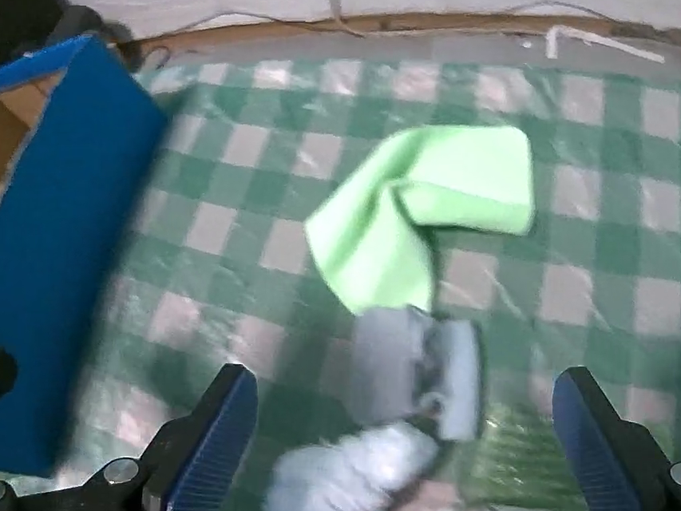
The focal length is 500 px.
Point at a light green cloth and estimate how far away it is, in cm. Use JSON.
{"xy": [425, 203], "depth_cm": 29.2}
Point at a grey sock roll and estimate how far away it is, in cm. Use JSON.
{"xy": [392, 361], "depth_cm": 24.2}
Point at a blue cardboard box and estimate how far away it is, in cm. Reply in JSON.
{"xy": [50, 242], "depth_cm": 26.8}
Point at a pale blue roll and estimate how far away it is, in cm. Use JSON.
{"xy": [344, 486], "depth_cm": 21.1}
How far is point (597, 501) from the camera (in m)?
0.082
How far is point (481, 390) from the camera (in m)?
0.268
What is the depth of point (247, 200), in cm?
33.4
